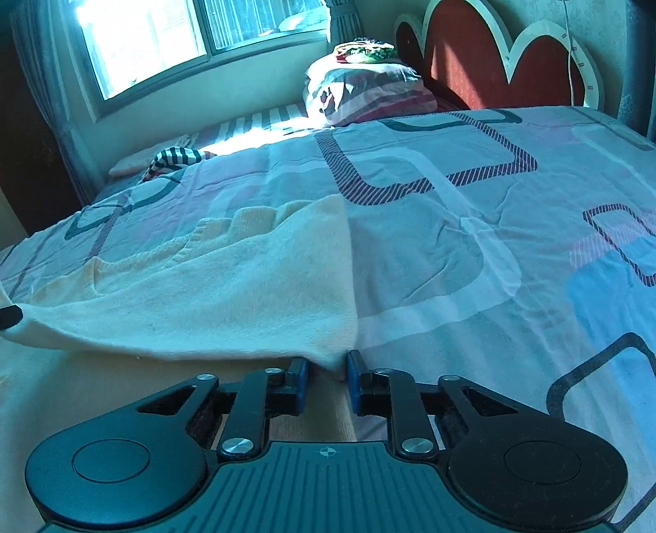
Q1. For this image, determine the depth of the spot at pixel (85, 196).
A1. 1555 mm

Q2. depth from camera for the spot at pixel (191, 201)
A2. 339 mm

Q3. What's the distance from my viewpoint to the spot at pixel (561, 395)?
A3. 125 mm

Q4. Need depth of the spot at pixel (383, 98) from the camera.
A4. 1084 mm

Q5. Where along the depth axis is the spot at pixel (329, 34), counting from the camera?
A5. 1374 mm

